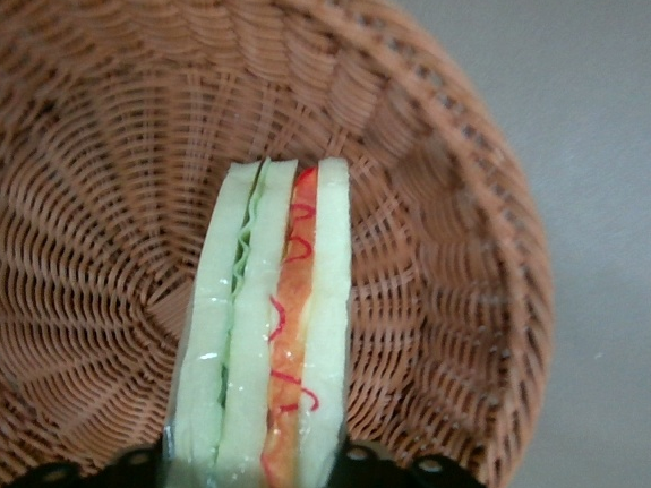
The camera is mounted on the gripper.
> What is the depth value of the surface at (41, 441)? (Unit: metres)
From where the picture was taken, the surface at (41, 441) is about 0.208 metres away.
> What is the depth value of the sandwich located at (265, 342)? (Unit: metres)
From where the picture was taken, the sandwich located at (265, 342) is about 0.121 metres away.
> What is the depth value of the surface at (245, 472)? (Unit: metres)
From where the picture was taken, the surface at (245, 472) is about 0.109 metres away.
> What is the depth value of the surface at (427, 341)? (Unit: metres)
From where the picture was taken, the surface at (427, 341) is about 0.194 metres away.
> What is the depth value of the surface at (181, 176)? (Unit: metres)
From where the picture was taken, the surface at (181, 176) is about 0.196 metres away.
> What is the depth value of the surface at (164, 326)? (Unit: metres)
From where the picture was taken, the surface at (164, 326) is about 0.213 metres away.
